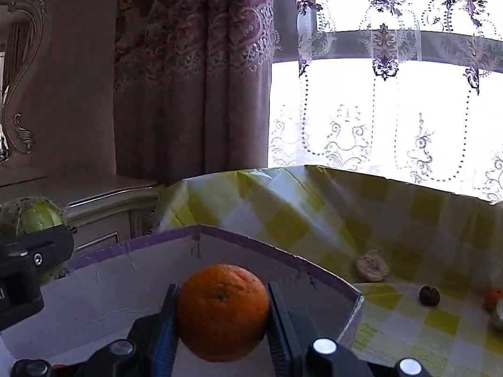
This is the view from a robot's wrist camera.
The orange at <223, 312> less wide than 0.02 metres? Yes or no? no
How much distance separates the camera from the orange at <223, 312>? around 0.095 metres
